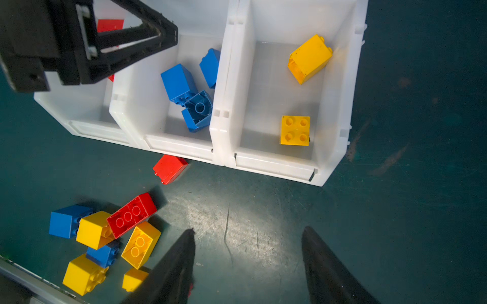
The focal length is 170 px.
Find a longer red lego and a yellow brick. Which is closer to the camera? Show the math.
Longer red lego: at (139, 209), depth ≈ 24.8 cm
Yellow brick: at (308, 59), depth ≈ 20.6 cm
Compare the depths: 20.6 < 24.8
Closer to the camera: yellow brick
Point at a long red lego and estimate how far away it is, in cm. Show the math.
Location: (171, 165)
Endpoints: (159, 159), (178, 175)
Apparent span = sqrt((178 - 159)^2 + (175 - 159)^2) = 25 px
True span ≈ 3.5 cm
Depth = focal length * true span / apparent span = 170 * 3.5 / 25 = 23.8 cm
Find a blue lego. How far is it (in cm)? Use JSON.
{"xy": [66, 216], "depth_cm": 25.5}
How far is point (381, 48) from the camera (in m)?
0.23
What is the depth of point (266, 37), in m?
0.23
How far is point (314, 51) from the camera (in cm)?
20.5
